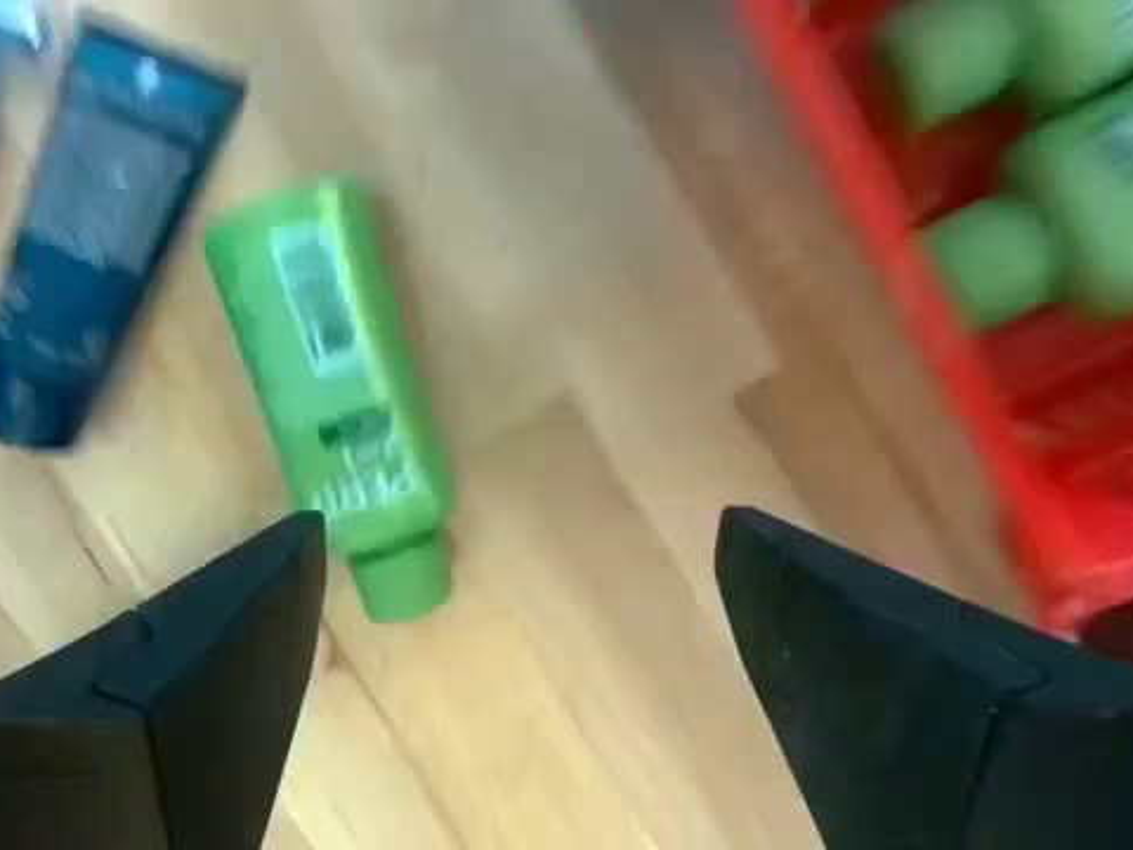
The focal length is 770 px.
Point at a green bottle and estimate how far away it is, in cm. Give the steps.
Location: (333, 388)
Edge pixels: (279, 193), (419, 614)
Size in pixels = √((419 - 279)² + (614 - 193)²) = 444 px
Physical size ≈ 9.8 cm
Depth = focal length × physical size / size in pixels = 770 × 9.8 / 444 = 17.0 cm
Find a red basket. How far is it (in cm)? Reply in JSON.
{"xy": [992, 426], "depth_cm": 11.3}
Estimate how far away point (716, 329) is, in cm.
17.1
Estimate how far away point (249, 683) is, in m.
0.08
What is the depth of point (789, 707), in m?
0.09
